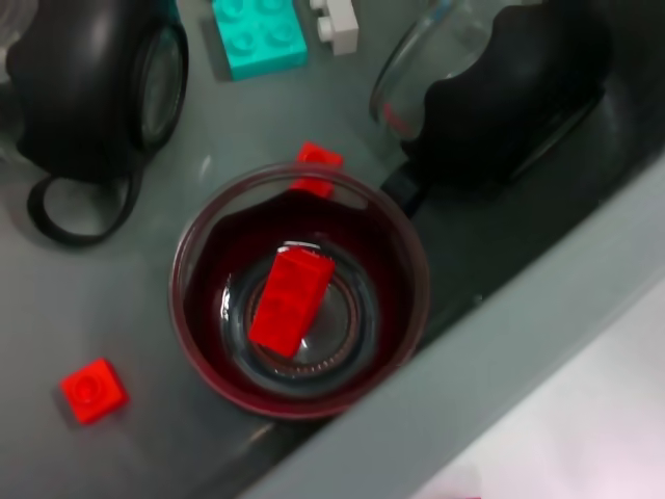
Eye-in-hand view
Prompt: Work out how far the teal brick at (261,37) is from the camera's viewpoint. Roughly is fine. Tell me briefly.
Response: About 10 inches from the camera.

Prompt: How big is the depth gap between the spot at (157,266) and the spot at (528,17)? Roughly is fine. Answer in a sentence.
Response: Depth difference is 2 inches.

Prompt: Compute the depth of the teacup at (299,296) in camera coordinates. Roughly is fine. Tell me briefly.
Response: 8 inches or so.

Prompt: I need to know which is nearer the camera, the spot at (353,135) or the spot at (526,150). Answer in a sentence.
Response: The spot at (526,150) is closer.

Prompt: Let me know the depth of the spot at (376,284). Roughly is fine. Tell me briefly.
Response: Around 8 inches.

Prompt: i need the depth for the spot at (323,239)
Roughly is fine. Answer in a sentence.
Response: I'd estimate 9 inches.

Prompt: What is the Euclidean distance between the spot at (485,228) and the teal brick at (261,37)? Roughly is fine. Tell me briefly.
Response: roughly 4 inches

